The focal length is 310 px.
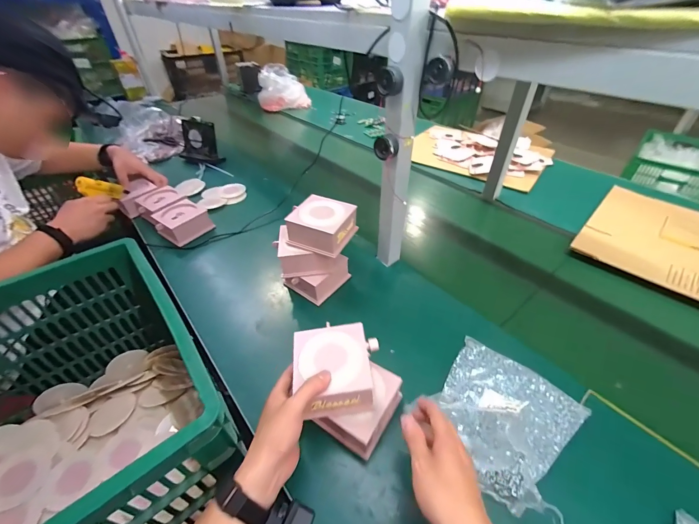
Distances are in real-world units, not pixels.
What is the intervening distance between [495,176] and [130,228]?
3.378 ft

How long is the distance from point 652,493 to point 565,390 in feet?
0.621

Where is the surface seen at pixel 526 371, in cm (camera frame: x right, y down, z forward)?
(26.9, 16.7, 47.1)

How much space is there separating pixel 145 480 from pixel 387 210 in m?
0.529

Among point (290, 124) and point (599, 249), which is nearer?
point (599, 249)

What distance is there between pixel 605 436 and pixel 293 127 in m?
1.664

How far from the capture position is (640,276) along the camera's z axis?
0.667 meters

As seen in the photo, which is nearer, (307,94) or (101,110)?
(101,110)

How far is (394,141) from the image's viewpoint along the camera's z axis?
20.50 inches

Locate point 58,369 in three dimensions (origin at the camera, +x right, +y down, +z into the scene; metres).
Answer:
(-0.590, 0.217, 0.627)

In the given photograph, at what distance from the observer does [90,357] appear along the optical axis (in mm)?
661

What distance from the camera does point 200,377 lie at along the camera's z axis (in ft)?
1.194

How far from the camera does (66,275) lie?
0.563 meters

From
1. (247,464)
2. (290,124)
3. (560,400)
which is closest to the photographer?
(247,464)

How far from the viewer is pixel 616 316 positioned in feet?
1.992

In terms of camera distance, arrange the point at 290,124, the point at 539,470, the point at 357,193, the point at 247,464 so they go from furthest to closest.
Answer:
the point at 290,124, the point at 357,193, the point at 539,470, the point at 247,464

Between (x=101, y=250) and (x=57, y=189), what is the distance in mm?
713

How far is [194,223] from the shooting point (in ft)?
2.585

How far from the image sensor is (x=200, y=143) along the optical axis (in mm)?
1110

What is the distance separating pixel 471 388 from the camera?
46.2cm

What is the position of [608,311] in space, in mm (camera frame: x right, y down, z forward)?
(518, 98, 616)

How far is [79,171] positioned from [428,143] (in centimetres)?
123.1

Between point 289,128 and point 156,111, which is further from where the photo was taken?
point 289,128
